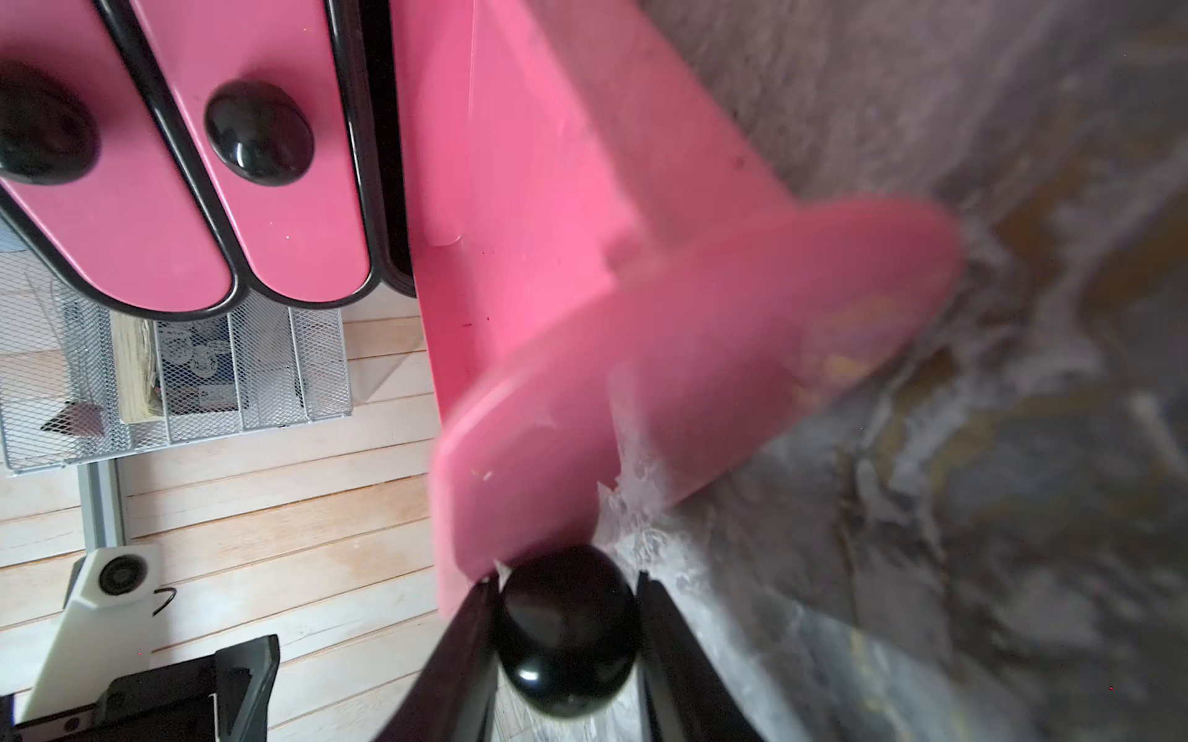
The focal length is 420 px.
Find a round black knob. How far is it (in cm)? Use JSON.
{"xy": [257, 130], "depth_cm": 14.0}
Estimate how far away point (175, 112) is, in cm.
14.3
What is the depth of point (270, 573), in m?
0.58
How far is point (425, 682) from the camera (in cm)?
6.2
